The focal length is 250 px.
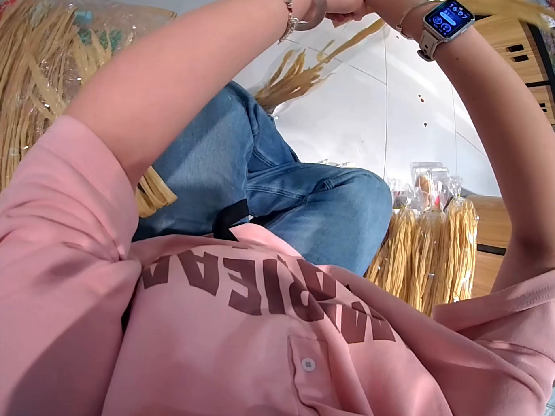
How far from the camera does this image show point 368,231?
477 millimetres

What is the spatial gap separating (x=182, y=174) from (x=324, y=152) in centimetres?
50.9

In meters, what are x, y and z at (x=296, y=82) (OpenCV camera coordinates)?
(0.037, -0.242, 0.439)

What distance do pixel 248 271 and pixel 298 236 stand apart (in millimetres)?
250

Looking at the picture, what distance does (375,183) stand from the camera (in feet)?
1.697

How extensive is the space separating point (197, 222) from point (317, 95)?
576 mm

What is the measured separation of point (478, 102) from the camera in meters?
0.130

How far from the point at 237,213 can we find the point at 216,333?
0.297 metres

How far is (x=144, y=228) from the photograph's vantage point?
0.347 metres

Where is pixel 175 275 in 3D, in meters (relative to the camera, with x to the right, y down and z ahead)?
(-0.069, 0.045, 0.154)

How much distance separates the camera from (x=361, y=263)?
472 mm

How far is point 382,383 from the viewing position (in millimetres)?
133

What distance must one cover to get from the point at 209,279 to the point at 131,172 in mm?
91

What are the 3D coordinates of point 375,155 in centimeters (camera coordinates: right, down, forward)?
(35.1, -19.1, 83.7)

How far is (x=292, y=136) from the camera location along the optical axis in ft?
2.343

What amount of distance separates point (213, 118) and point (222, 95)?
5.0 centimetres

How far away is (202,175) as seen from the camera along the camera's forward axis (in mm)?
372

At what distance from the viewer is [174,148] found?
1.166ft
